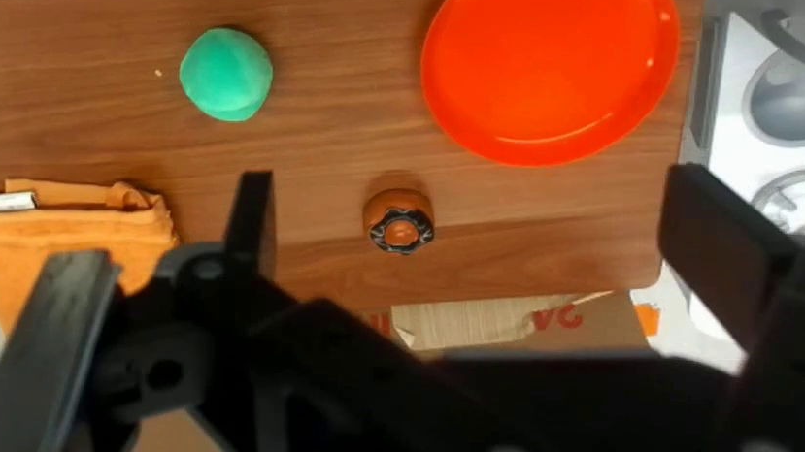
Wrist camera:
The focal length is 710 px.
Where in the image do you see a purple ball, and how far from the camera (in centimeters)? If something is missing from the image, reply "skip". skip
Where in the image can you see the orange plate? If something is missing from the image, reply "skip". column 551, row 54
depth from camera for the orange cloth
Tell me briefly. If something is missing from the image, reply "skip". The orange cloth sits about 60.8 cm away.
